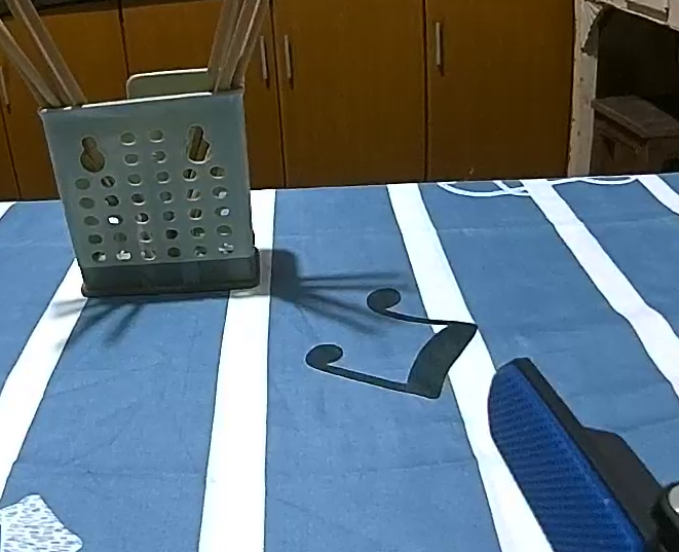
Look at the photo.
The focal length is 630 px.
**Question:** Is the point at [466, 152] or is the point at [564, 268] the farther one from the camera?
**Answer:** It's the point at [466, 152].

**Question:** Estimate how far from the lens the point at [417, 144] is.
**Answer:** Roughly 1649 millimetres from the viewpoint.

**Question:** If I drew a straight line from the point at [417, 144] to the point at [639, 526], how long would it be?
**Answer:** ~1630 millimetres

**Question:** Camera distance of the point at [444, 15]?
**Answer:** Somewhere near 1473 millimetres.

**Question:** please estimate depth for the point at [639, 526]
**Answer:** Approximately 72 millimetres.

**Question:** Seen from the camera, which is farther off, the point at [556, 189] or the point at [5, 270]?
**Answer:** The more distant is the point at [556, 189].

